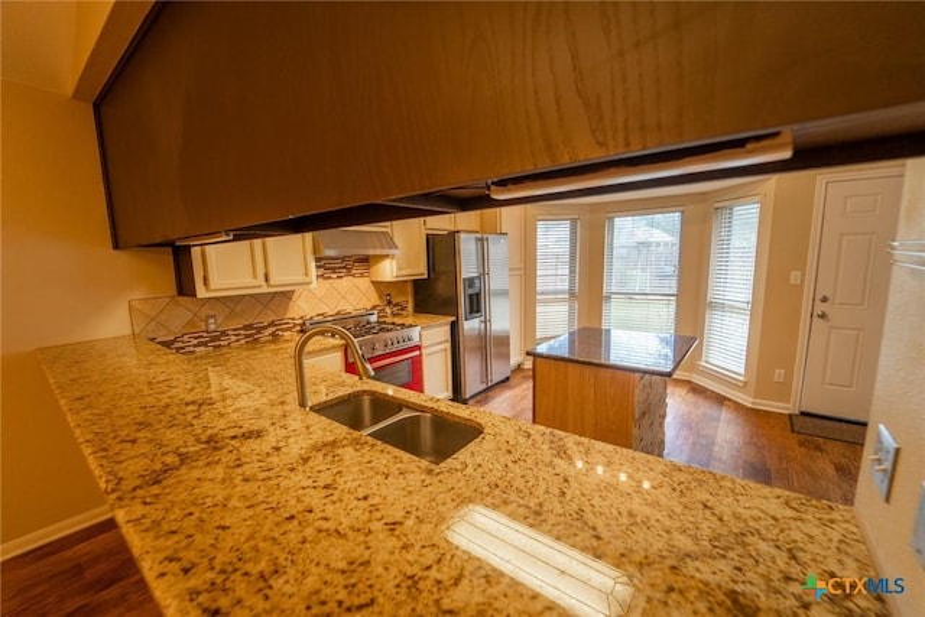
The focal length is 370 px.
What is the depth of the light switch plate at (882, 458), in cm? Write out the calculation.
Edges: (879, 423), (886, 502)
True span ≈ 12.9 cm
Span in pixels = √((886 − 879)² + (502 − 423)²) = 79 px
Depth = focal length × true span ÷ span in pixels = 370 × 12.9 ÷ 79 = 60.4 cm
